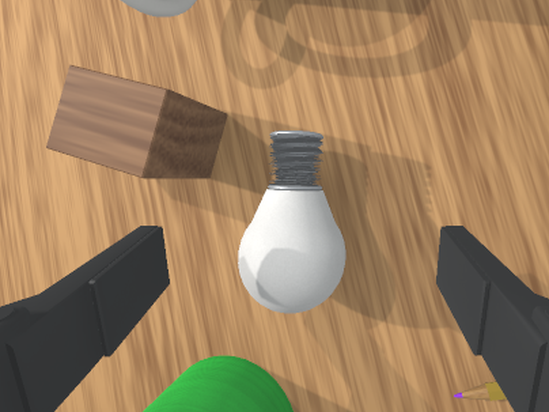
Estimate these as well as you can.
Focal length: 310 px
1. How far off is the block at column 135, row 127 from whoever took this picture?
Approximately 140 mm
2. Which is the far one, the bulb at column 292, row 233 or the spot at pixel column 439, row 405?
The spot at pixel column 439, row 405
3. Estimate how far from the lens the spot at pixel column 226, row 99 is.
Approximately 181 mm
